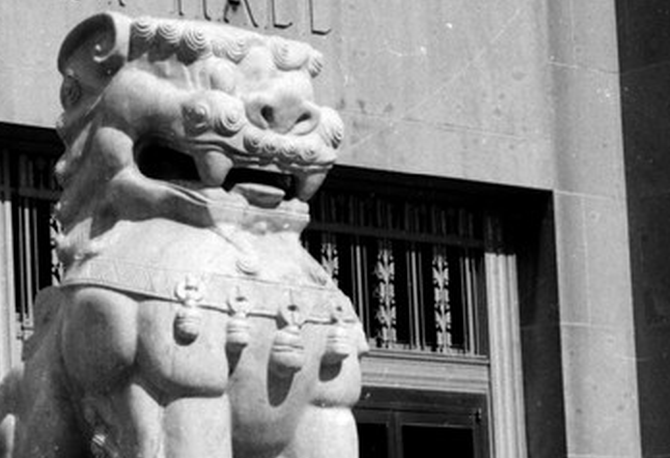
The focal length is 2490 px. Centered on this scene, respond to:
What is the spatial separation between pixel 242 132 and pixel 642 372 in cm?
921

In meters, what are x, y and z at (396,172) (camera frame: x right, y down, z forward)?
(0.40, -0.36, 15.98)

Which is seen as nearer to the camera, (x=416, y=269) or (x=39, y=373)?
(x=39, y=373)

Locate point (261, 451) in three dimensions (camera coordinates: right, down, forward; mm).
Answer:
(-245, 741, 8276)

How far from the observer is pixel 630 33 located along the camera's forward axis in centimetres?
1729

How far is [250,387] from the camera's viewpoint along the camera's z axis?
817cm

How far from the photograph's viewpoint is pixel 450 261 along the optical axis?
55.2ft

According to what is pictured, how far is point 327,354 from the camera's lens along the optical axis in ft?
27.2

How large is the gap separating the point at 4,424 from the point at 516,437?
341 inches

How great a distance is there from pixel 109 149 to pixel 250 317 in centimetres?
76

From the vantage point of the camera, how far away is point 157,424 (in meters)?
8.00

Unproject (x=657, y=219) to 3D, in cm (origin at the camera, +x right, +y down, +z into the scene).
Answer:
(220, -7, 1701)

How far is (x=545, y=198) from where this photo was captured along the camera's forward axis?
55.4 feet

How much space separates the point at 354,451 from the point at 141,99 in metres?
1.41

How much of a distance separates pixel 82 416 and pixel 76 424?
7cm

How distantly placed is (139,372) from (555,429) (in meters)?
9.03

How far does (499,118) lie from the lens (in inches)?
650

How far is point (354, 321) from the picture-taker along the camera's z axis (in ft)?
27.7

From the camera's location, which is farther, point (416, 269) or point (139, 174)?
point (416, 269)

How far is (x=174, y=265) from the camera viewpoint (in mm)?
8097
